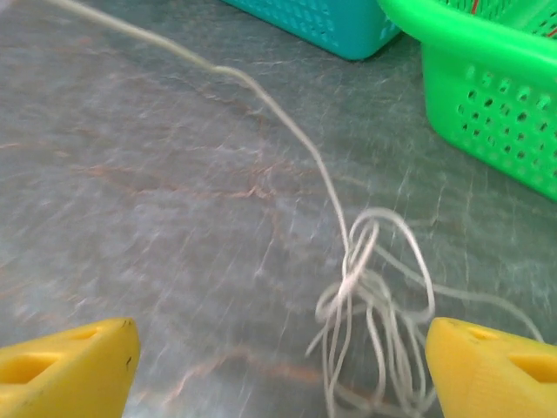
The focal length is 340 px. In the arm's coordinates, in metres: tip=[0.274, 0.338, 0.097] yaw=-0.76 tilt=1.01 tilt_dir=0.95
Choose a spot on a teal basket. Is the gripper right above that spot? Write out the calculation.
Teal basket: pixel (352, 30)
Spot straight below the gripper: (317, 365)
Error right in the picture ~ 0.037 m
Error up in the picture ~ 0.185 m
Picture right, in the arm's axes = (cos(yaw), sin(yaw)) = (cos(-0.76), sin(-0.76)) = (0.725, -0.689)
Picture up, in the arm's axes = (-sin(yaw), cos(yaw)) = (0.689, 0.725)
Move = error right * picture right + error up * picture up = 0.037 * (0.725, -0.689) + 0.185 * (0.689, 0.725) = (0.154, 0.109) m
New position = tip + move = (0.274, 0.338) + (0.154, 0.109) = (0.428, 0.447) m
Distance to move = sqrt(0.154**2 + 0.109**2) = 0.189 m
Lined up (within 0.02 m)? 0.189 >= 0.02, so no
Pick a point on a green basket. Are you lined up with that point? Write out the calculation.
Green basket: pixel (490, 50)
Spot straight below the gripper: (317, 365)
Error right in the picture ~ 0.070 m
Error up in the picture ~ 0.079 m
Picture right, in the arm's axes = (cos(yaw), sin(yaw)) = (cos(-0.76), sin(-0.76)) = (0.725, -0.689)
Picture up, in the arm's axes = (-sin(yaw), cos(yaw)) = (0.689, 0.725)
Move = error right * picture right + error up * picture up = 0.070 * (0.725, -0.689) + 0.079 * (0.689, 0.725) = (0.105, 0.009) m
New position = tip + move = (0.274, 0.338) + (0.105, 0.009) = (0.379, 0.347) m
Distance to move = sqrt(0.105**2 + 0.009**2) = 0.105 m
Lined up (within 0.02 m)? 0.105 >= 0.02, so no
